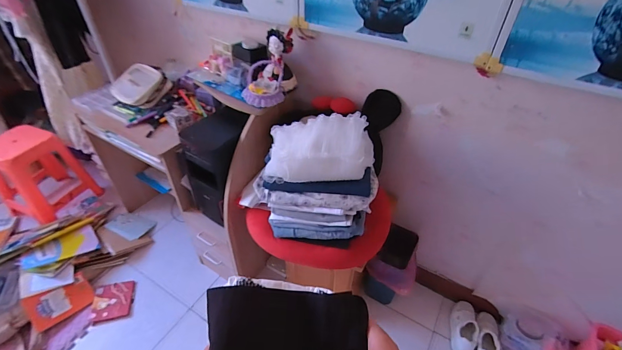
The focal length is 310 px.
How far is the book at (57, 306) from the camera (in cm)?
144.8
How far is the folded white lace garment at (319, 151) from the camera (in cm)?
97.0
